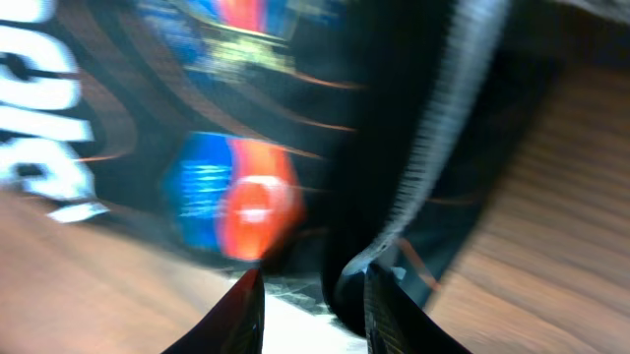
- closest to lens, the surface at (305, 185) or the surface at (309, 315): the surface at (305, 185)
